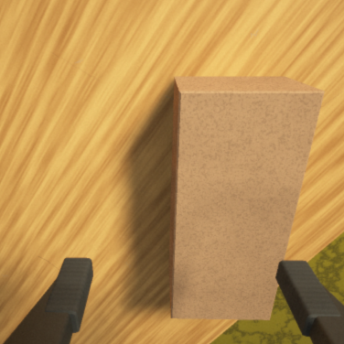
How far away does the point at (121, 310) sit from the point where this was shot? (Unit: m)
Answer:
0.232
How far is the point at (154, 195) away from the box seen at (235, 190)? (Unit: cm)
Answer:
6.3
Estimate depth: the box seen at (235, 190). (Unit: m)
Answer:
0.141
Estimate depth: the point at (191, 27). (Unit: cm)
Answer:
15.0
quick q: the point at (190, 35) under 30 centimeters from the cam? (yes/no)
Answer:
Yes
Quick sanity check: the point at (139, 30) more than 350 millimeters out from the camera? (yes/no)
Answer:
No
